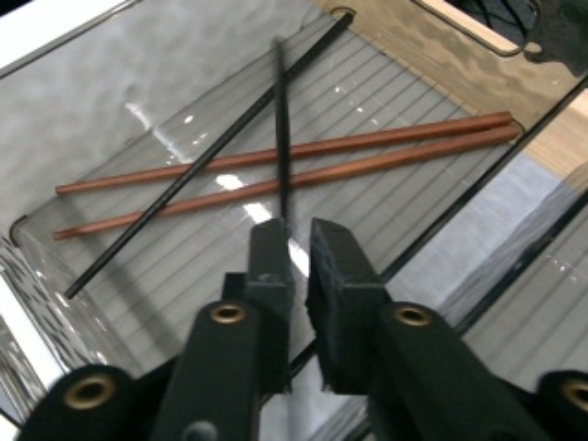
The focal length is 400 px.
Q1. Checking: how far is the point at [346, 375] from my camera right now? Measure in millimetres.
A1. ~75 mm

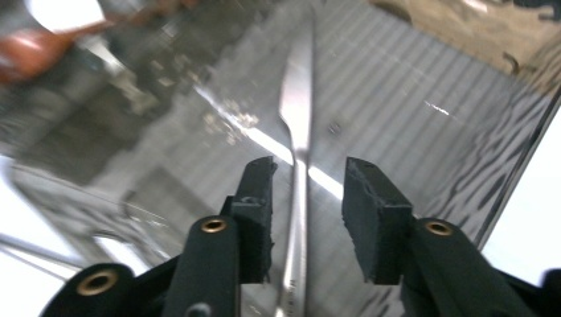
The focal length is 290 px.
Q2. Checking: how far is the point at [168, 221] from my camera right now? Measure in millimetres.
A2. ~174 mm

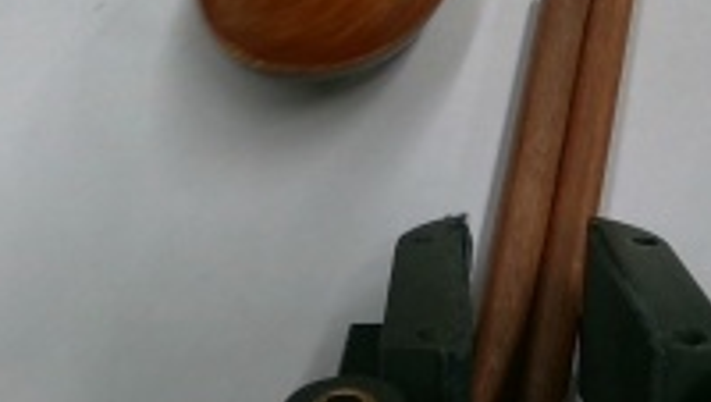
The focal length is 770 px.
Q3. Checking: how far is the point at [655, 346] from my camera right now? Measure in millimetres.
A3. ~67 mm

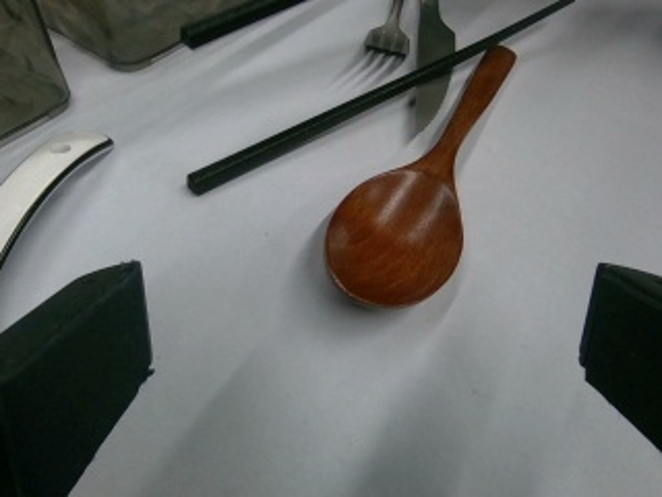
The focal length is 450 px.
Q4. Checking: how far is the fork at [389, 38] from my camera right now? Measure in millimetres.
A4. ~233 mm

